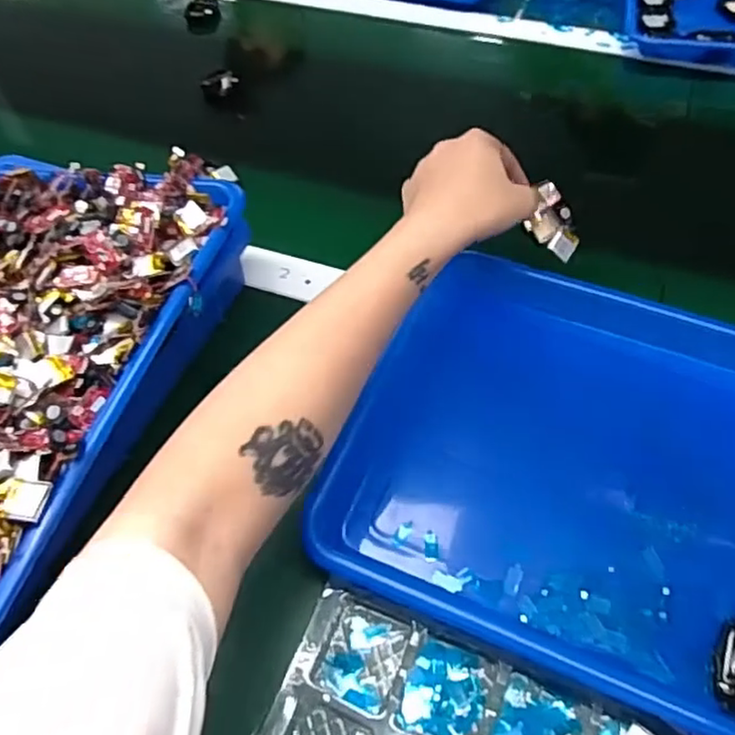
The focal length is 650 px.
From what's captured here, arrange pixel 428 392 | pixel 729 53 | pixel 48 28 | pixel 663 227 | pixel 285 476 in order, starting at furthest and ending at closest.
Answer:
pixel 48 28, pixel 663 227, pixel 729 53, pixel 428 392, pixel 285 476

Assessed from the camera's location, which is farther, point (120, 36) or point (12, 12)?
point (120, 36)

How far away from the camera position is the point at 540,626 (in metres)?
0.359

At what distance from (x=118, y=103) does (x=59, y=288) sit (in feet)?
4.297

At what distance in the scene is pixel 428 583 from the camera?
37.6cm

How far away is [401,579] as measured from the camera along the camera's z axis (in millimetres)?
376

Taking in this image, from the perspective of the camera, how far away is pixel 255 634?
1.600 ft

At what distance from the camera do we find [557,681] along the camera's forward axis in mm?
348

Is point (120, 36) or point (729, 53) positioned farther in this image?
point (120, 36)

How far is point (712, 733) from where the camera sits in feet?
1.057

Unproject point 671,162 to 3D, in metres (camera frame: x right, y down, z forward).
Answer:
(0.573, -0.387, 1.166)

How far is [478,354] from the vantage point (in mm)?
475

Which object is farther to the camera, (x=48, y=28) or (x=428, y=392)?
(x=48, y=28)

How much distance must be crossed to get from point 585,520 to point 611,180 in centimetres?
104.0

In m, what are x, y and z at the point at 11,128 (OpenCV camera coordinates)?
(-0.763, -0.520, 1.402)

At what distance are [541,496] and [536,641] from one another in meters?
0.090

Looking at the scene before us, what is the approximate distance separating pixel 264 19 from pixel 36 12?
0.488 meters

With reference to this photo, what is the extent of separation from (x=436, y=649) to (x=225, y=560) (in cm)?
14.5

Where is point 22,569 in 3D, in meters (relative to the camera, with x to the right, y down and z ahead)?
(-0.164, 0.095, 0.325)

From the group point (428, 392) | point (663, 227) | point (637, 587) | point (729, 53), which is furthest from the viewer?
point (663, 227)

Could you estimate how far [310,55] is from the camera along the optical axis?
1.584 metres

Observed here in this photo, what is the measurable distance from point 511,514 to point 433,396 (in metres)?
0.096

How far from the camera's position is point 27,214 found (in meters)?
0.480
